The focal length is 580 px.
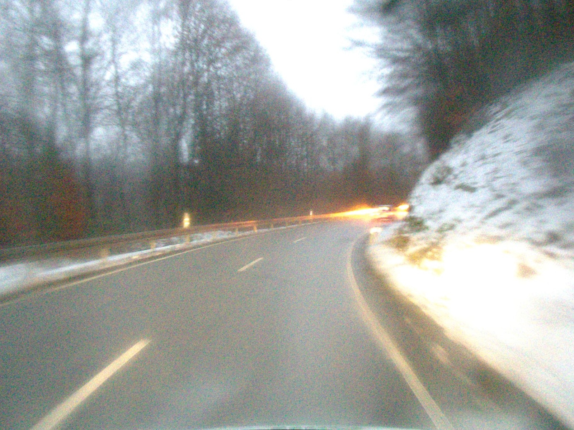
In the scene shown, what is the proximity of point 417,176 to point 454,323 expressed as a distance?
13.6 meters

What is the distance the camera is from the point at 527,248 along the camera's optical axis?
10124mm

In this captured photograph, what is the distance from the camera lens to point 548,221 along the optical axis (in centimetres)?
1033

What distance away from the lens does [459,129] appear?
55.1ft

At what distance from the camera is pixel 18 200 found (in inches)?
732

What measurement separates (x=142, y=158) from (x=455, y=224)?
22.6 m

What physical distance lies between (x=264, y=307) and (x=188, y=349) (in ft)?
9.83

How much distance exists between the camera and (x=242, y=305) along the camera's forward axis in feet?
31.0

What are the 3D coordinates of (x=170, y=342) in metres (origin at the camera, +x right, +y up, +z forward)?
(-1.36, -1.41, 6.77)

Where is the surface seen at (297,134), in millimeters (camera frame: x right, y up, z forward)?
(773, 5740, 43325)

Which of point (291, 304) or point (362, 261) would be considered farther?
point (362, 261)

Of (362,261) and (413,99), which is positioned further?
(413,99)

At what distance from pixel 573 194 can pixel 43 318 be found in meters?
9.31

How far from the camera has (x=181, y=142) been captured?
37.3 metres

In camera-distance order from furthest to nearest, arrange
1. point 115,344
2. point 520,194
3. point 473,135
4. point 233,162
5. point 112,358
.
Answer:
point 233,162 > point 473,135 > point 520,194 > point 115,344 > point 112,358

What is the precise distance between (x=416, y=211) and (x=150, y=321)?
1048 centimetres

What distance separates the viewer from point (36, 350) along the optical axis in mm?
6237

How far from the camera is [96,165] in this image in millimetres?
29416

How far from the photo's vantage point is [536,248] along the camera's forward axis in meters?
10.0

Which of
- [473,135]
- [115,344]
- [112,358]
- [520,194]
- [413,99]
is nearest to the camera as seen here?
[112,358]

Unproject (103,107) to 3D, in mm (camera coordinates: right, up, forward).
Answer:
(-9521, 5320, 30097)

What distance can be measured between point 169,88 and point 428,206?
2026 centimetres
